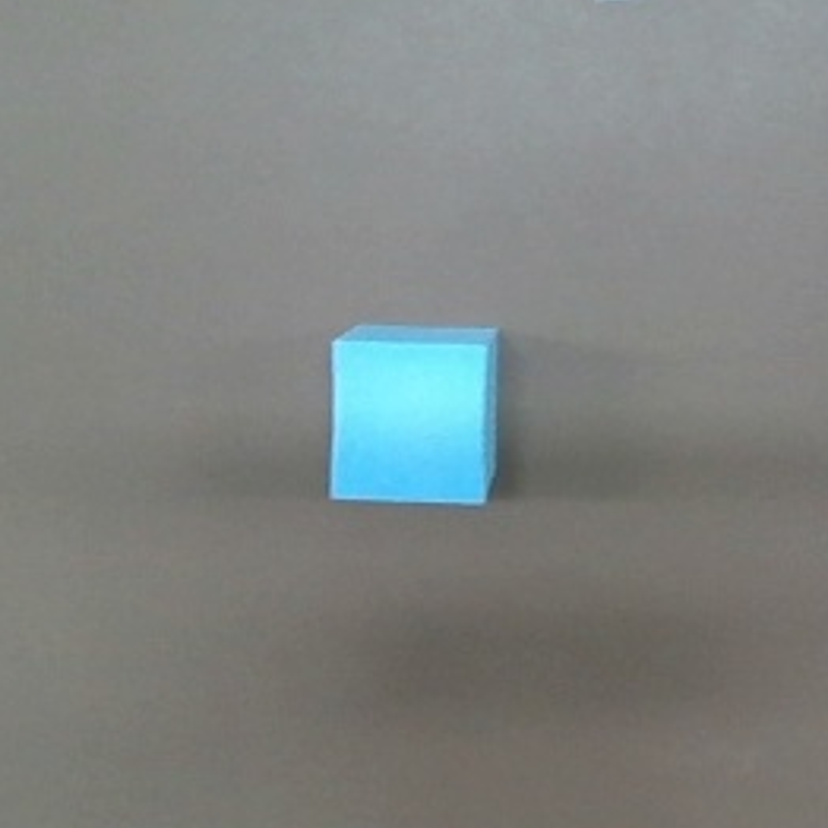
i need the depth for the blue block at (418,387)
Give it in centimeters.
Depth: 45.7 cm.

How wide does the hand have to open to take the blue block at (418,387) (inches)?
It's about 2.3 in across.

